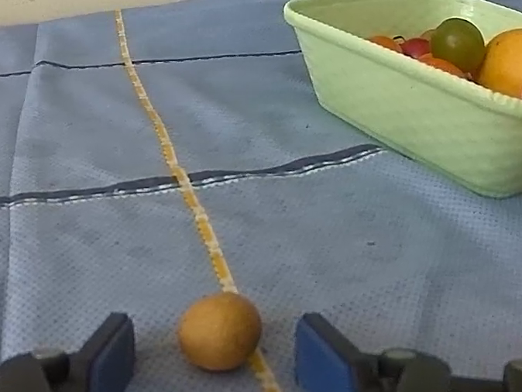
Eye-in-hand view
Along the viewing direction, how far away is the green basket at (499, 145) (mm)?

Approximately 216 mm.

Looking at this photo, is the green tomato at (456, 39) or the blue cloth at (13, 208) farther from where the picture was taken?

The green tomato is more distant.

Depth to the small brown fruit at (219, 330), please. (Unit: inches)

The depth is 6.0 in.

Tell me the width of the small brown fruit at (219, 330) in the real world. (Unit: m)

I'd put it at 0.023 m.

